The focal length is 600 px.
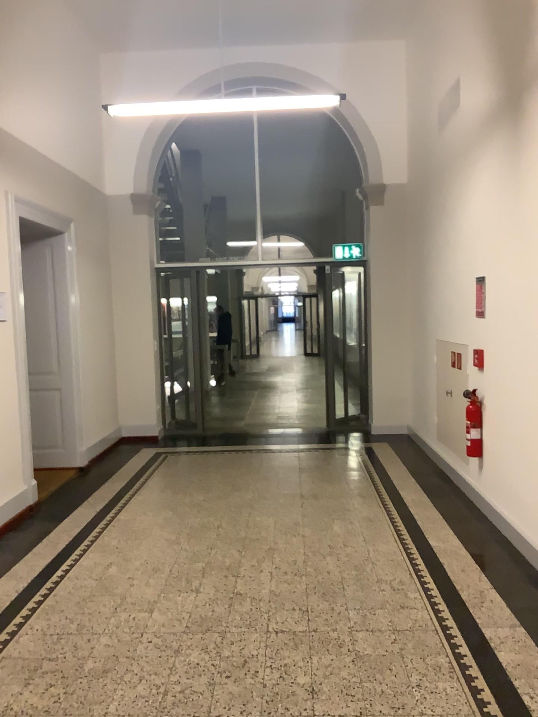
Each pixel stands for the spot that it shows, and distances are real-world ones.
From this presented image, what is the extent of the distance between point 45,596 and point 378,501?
2.53 metres

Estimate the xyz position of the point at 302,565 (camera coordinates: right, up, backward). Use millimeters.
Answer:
(207, -1277, -3551)

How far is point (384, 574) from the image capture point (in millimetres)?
3406

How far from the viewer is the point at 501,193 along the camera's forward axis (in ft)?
13.0

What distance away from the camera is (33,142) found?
4.78 metres

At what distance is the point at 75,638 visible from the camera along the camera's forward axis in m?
2.82

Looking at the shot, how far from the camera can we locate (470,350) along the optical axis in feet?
15.0

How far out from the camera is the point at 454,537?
391 cm

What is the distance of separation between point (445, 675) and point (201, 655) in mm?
1048

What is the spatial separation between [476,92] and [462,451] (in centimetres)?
268

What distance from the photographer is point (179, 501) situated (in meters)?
4.80

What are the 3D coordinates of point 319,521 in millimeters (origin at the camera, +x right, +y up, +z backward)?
(371, -1224, -4297)

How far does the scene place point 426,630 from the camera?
9.20 ft

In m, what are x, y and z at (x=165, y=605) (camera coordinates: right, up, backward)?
(-0.53, -1.33, -3.12)

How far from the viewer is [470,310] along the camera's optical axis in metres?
4.55

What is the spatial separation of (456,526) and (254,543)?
1.39 m

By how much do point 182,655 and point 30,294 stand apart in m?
3.34

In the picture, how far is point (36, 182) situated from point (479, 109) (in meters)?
3.45
